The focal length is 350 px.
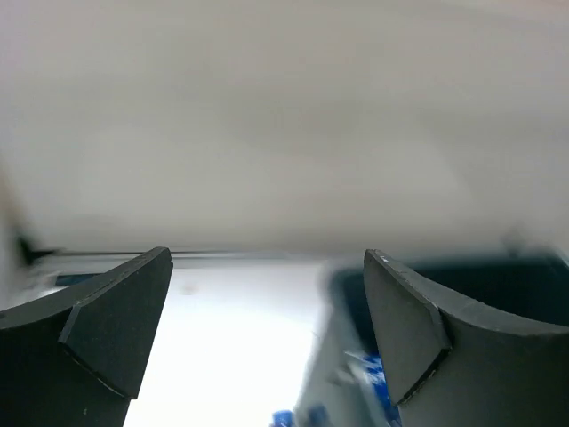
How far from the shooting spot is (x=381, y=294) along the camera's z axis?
4.83 inches

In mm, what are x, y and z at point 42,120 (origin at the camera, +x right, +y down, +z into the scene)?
(-351, -144, 515)

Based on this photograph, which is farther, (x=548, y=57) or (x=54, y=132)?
(x=548, y=57)

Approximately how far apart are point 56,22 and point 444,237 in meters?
0.907

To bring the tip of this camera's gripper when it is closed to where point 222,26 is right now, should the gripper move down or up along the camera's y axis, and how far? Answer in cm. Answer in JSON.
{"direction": "up", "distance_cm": 27.2}

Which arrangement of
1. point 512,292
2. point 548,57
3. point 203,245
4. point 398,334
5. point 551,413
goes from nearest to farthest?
point 551,413, point 398,334, point 512,292, point 548,57, point 203,245

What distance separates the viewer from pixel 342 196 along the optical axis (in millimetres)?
736

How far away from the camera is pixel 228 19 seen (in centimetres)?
45.8

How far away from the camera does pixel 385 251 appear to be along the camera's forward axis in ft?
2.811

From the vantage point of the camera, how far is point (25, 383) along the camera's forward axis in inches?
2.60

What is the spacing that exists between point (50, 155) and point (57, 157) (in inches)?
0.40

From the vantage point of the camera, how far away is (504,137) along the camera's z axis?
68.8 centimetres

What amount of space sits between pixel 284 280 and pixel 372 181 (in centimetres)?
27.7

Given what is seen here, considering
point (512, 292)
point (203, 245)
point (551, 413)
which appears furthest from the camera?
point (203, 245)

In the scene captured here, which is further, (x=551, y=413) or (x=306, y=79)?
(x=306, y=79)

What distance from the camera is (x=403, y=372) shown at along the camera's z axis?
0.102 m

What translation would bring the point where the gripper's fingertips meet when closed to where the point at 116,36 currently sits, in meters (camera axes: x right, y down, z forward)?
(-0.206, -0.252, 0.302)

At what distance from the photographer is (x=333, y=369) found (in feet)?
1.001

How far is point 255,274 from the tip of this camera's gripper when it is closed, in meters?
0.615

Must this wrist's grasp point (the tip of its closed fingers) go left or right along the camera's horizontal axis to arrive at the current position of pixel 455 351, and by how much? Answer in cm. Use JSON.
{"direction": "right", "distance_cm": 4.3}

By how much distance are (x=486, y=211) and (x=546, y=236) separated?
208 mm

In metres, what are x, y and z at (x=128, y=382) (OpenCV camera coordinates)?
(-0.047, 0.053, 0.110)

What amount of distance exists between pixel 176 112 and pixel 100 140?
134 millimetres

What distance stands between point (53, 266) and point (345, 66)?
0.671 m

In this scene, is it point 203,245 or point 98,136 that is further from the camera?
point 203,245

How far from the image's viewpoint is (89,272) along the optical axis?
703 mm

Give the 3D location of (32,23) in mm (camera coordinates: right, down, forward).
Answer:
(-305, -240, 430)
